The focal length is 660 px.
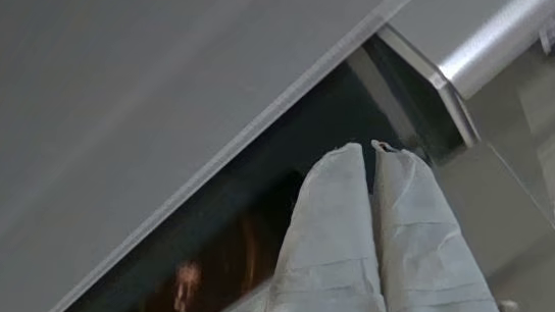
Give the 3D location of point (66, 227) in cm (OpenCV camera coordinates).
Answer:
(-6.3, 2.2, 20.0)

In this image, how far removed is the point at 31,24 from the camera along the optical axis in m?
0.250

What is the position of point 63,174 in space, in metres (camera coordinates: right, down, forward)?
(-0.067, 0.006, 0.210)

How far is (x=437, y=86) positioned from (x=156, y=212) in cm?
8.4

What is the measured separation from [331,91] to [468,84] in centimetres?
3.6

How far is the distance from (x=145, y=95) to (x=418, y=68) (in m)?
0.088

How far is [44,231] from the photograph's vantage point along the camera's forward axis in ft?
0.670

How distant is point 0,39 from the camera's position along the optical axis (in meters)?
0.257

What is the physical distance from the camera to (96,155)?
0.205 metres

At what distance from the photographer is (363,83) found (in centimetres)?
16.7

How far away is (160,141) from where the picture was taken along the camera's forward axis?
0.193 metres

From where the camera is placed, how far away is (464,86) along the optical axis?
14.9 cm

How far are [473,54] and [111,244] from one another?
110 millimetres

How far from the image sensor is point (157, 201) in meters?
0.185

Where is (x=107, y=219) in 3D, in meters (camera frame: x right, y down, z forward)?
(-0.049, 0.019, 0.192)

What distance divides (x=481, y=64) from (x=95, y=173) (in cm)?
11.7

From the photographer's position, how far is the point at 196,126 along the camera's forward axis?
187 mm

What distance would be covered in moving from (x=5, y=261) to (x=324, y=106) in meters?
0.115
